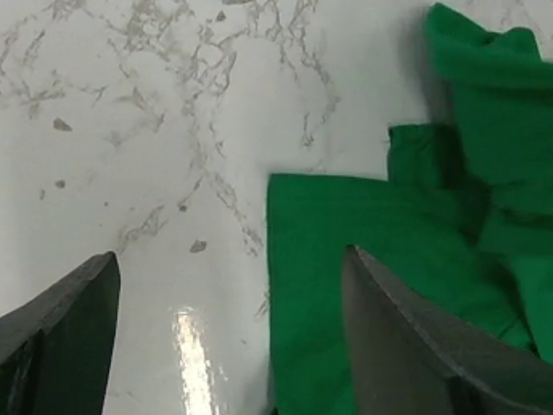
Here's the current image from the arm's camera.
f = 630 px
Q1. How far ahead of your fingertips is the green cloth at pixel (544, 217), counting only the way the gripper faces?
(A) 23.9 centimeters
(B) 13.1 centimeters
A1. (B) 13.1 centimeters

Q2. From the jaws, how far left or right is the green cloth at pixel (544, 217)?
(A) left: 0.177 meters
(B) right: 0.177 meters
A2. (B) right: 0.177 meters

